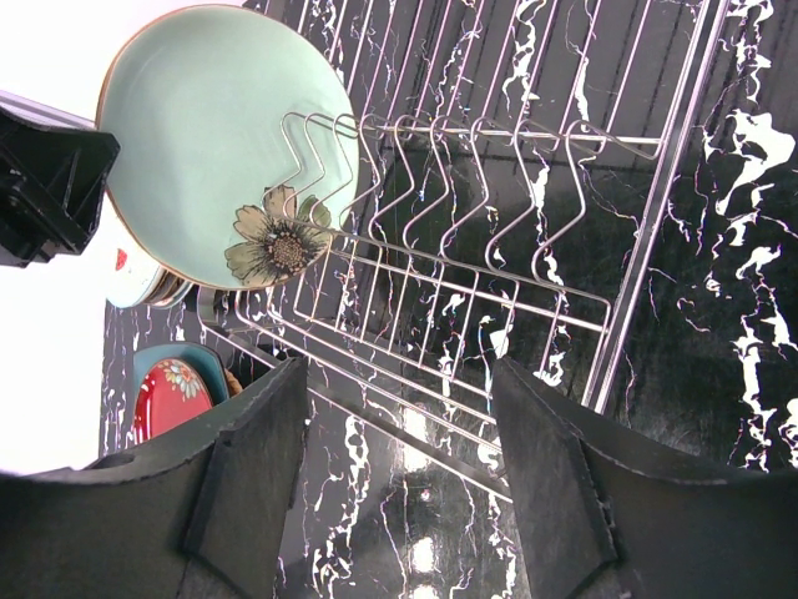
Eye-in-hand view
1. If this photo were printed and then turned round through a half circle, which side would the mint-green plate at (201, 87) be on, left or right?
Right
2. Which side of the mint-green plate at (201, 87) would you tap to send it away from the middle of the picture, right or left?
Right
